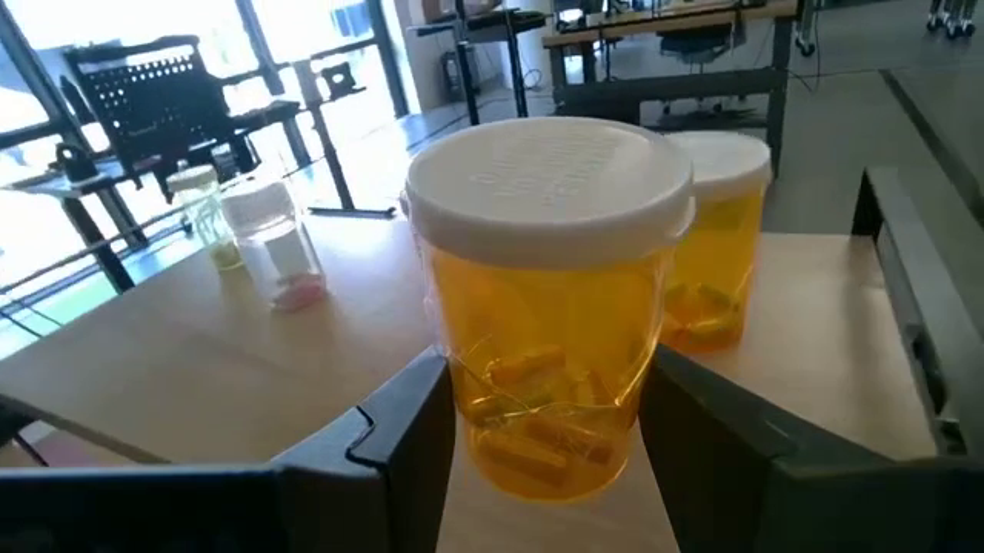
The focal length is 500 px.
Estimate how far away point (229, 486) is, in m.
0.03
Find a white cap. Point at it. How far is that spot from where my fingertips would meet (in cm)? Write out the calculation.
Where the fingertips would meet: pixel (551, 362), depth: about 10.9 cm
White cap: pixel (545, 192), depth: about 7.5 cm
Ahead = object depth - fingertip depth = 7.5 - 10.9 = -3.4 cm
Right of the fingertips: about -0.4 cm
Down from the fingertips: about -3.1 cm
Distance = sqrt(ahead^2 + right^2 + down^2) = sqrt((-3.4)^2 + (-0.4)^2 + (-3.1)^2) = 4.6 cm
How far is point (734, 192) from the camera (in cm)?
14.2
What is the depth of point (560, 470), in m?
0.09
